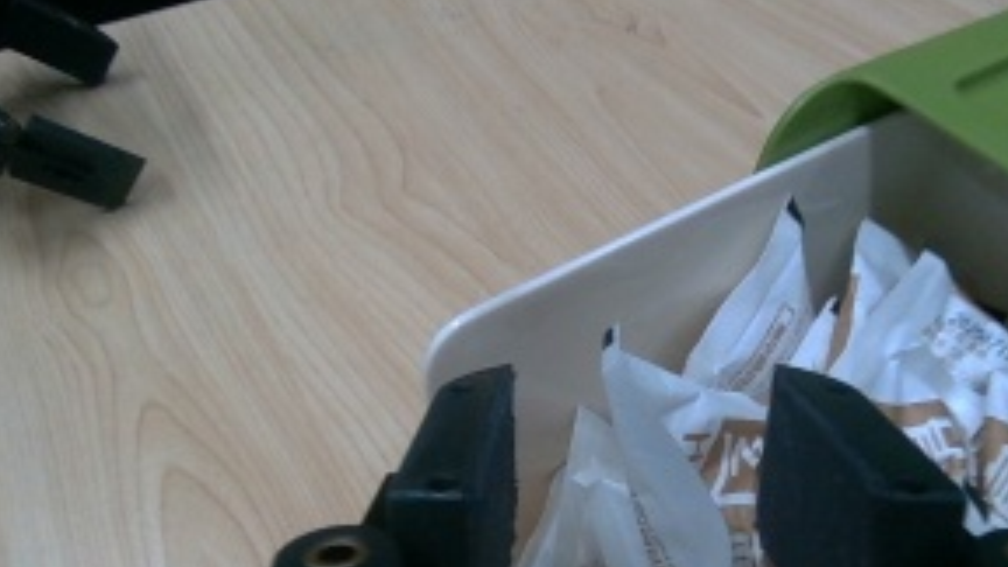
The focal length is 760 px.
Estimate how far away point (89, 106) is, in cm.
34.1
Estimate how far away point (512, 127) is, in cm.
33.6
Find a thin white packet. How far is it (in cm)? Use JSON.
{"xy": [764, 313], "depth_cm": 14.5}
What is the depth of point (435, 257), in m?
0.287
